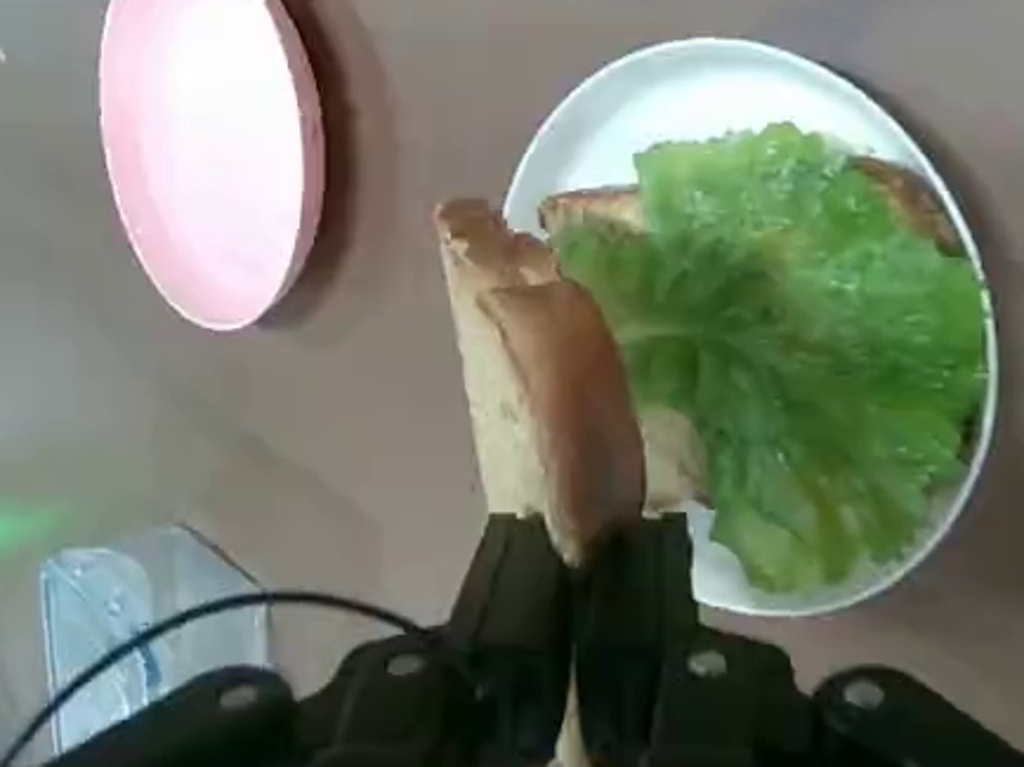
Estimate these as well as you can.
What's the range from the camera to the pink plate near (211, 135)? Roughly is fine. 49 centimeters.
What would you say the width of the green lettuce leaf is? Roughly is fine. 9 centimeters.
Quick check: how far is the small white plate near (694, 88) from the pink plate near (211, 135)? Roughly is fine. 32 centimeters.
